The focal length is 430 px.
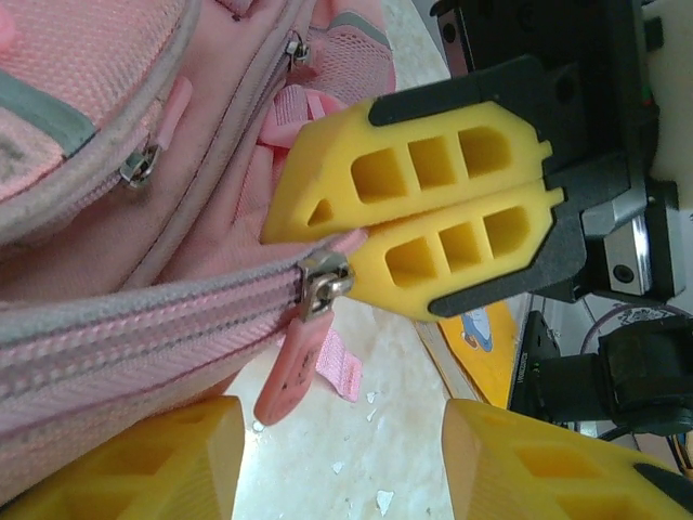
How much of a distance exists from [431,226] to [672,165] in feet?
0.226

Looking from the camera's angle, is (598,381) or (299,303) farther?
(598,381)

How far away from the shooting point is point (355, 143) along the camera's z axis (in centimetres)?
8.6

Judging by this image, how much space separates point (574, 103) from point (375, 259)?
0.057m

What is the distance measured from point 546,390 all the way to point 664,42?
37.0cm

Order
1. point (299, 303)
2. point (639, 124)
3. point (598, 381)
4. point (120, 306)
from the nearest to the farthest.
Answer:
point (120, 306) < point (299, 303) < point (639, 124) < point (598, 381)

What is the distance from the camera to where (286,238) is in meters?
0.091

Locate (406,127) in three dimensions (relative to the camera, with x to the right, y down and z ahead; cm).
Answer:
(1.4, -2.8, 8.7)

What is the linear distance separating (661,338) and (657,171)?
30.8 centimetres

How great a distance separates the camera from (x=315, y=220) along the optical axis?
0.301ft

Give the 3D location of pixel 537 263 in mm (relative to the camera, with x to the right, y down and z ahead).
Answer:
(47, 0, 100)

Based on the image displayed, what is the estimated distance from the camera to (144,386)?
2.32 inches

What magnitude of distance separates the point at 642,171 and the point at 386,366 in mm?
202

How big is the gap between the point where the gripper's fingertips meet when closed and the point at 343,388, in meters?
0.155

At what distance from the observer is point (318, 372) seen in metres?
0.233

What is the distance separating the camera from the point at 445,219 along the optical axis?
0.307 feet

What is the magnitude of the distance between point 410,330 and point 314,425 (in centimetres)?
11.4

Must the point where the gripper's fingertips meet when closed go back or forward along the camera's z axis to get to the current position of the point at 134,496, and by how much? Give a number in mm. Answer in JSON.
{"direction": "back", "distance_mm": 36}

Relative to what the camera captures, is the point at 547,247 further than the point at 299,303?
Yes

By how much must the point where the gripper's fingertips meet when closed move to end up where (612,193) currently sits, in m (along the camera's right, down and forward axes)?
(0.063, -0.051, 0.005)

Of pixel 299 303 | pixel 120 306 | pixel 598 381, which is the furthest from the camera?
pixel 598 381

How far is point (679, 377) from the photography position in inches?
12.82

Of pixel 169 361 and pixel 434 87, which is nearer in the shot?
pixel 169 361

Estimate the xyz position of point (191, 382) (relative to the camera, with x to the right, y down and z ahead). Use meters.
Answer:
(-0.024, 0.019, 0.068)

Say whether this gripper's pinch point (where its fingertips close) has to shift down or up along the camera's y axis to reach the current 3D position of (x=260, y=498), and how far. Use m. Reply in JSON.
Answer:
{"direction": "down", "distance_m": 0.070}

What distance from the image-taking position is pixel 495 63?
11.9cm

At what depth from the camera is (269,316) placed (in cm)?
7.4
